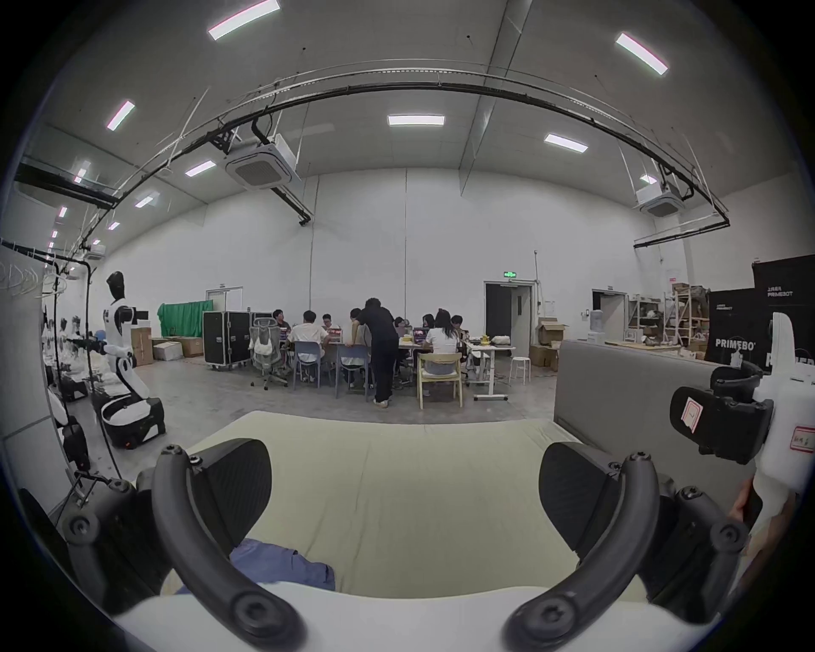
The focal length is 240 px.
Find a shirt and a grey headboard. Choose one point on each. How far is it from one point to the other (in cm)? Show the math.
Shirt: at (377, 320), depth ≈ 305.5 cm
Grey headboard: at (612, 397), depth ≈ 78.2 cm
Gap across the image ≈ 134.4 cm
Depth gap = 305.5 − 78.2 = 227.3 cm
Straight-line distance = √(gap across the image² + depth gap²) = √(134.4² + 227.3²) = 264.1 cm
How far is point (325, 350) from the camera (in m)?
3.569
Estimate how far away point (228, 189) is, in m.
5.525
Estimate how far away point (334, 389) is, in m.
3.631
